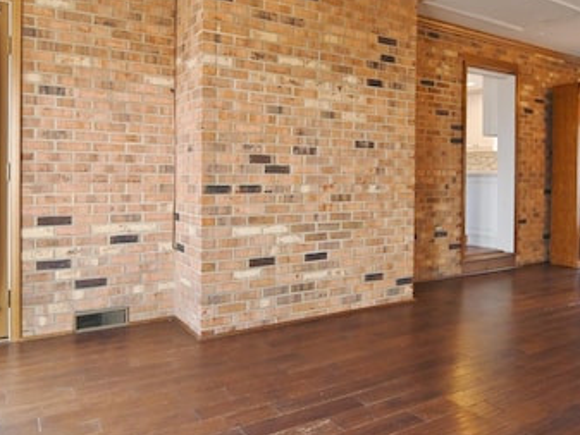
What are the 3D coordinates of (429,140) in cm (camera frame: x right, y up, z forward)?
(148, 83, 494)

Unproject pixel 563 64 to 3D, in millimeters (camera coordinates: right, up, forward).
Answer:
(3716, 2084, 6120)

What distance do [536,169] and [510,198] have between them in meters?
0.56

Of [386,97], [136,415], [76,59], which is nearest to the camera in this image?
[136,415]

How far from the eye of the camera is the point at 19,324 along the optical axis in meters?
3.40

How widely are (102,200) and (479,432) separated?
2751 mm

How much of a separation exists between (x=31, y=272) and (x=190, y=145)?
1.31 metres

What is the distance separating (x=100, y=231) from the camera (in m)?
3.53

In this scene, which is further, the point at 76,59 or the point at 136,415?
the point at 76,59

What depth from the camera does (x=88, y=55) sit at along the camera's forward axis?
11.1 feet

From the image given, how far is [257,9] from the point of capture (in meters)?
3.36

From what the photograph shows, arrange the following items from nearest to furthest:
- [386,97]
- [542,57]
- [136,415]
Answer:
[136,415]
[386,97]
[542,57]

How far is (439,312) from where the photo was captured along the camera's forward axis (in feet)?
13.0

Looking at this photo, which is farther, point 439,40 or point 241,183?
point 439,40

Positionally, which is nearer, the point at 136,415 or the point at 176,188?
the point at 136,415

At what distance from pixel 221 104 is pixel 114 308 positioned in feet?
5.37

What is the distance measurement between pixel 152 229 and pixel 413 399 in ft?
7.27

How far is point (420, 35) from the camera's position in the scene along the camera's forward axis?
15.9 ft

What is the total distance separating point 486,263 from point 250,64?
3.74 meters

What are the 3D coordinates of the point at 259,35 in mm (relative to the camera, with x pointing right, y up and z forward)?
(-211, 1307, 3385)

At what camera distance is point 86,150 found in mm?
3434

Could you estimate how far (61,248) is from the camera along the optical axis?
3.44 m

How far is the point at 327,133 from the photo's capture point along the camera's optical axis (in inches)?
147
